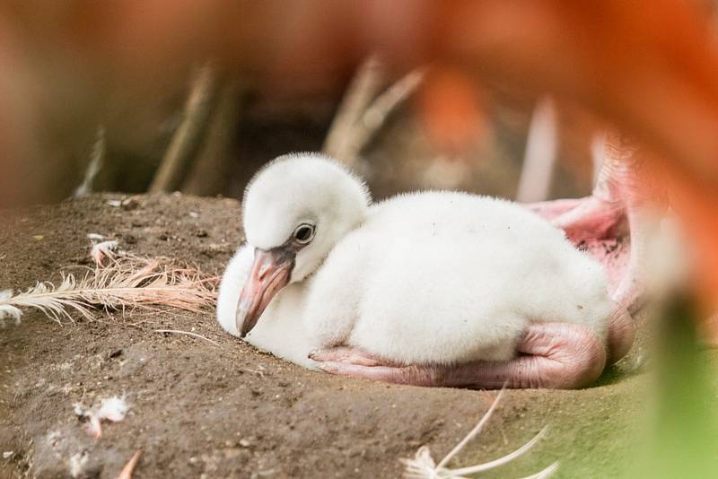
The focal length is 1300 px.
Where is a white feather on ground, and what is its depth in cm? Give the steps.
Location: (103, 413)
Edge pixels: (78, 415), (127, 404)
Size in the image = √((127 - 78)² + (415 - 404)²) = 50 px
Physical size ≈ 2.0 cm
Depth = focal length × physical size / size in the image = 1300 × 2.0 / 50 = 52.0 cm
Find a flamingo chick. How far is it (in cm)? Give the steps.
Location: (415, 283)
Edge pixels: (239, 251), (623, 323)
Size in the image = √((623 - 239)² + (323 - 251)²) = 391 px
Physical size ≈ 17.3 cm
Depth = focal length × physical size / size in the image = 1300 × 17.3 / 391 = 57.5 cm
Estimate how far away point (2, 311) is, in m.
0.57
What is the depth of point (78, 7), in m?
0.28
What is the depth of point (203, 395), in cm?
52.7
